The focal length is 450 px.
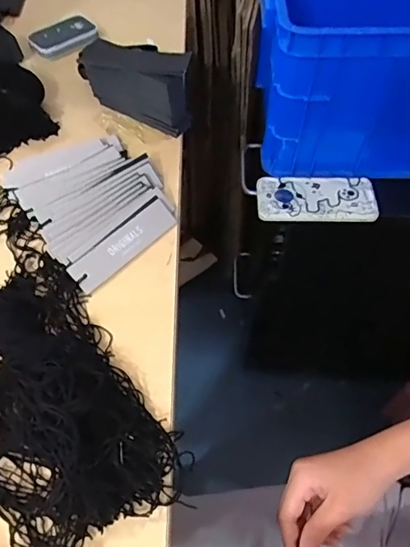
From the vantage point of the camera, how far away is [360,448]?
1.322ft

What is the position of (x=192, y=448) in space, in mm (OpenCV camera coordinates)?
(-29, 411, 1042)

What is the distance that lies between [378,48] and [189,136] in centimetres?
53.7

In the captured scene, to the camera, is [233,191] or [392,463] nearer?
[392,463]

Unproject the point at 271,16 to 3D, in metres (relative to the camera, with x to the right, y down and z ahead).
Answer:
(0.084, -0.324, 0.576)

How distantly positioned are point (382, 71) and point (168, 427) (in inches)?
18.20

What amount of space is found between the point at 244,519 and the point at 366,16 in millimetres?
866

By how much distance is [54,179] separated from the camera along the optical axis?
50.6cm

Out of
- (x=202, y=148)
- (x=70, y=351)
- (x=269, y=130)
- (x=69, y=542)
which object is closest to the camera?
(x=69, y=542)

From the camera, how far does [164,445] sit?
0.353 meters

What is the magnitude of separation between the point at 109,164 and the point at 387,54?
333mm

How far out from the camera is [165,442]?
0.356 meters

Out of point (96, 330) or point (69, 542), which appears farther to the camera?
point (96, 330)

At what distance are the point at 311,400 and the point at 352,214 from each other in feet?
1.956

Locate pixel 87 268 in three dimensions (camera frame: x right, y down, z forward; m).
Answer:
(-0.116, -0.005, 0.441)

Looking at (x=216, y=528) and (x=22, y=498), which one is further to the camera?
(x=216, y=528)

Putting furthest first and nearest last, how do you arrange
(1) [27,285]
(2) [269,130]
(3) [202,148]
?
(3) [202,148] → (2) [269,130] → (1) [27,285]

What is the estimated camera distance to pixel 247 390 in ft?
3.527

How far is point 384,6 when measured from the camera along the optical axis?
0.807 meters

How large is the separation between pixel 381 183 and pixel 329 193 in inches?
3.15

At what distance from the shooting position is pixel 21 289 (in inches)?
17.00

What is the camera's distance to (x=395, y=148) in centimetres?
64.1

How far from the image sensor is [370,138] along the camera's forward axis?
636mm
